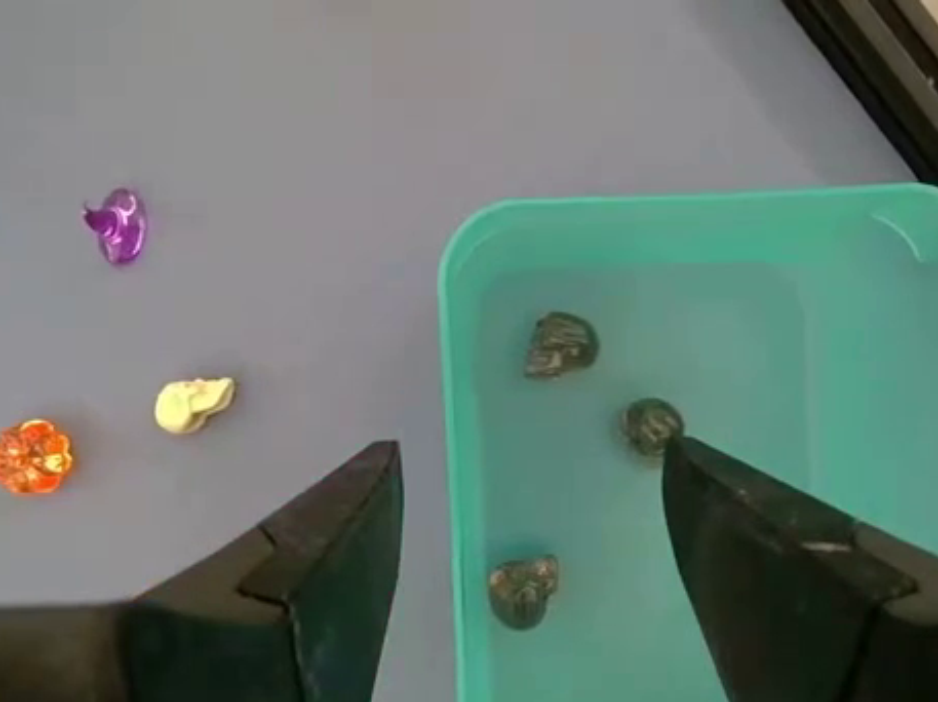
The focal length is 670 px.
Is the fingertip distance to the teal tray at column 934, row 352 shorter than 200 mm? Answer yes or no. Yes.
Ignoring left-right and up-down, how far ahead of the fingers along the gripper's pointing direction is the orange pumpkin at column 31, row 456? 0.092 m ahead.
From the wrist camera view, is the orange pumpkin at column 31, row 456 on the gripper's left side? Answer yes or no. Yes.
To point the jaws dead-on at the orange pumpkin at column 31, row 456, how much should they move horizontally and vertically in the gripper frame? It's 0.149 m to the left and 0.045 m down in the gripper's frame.
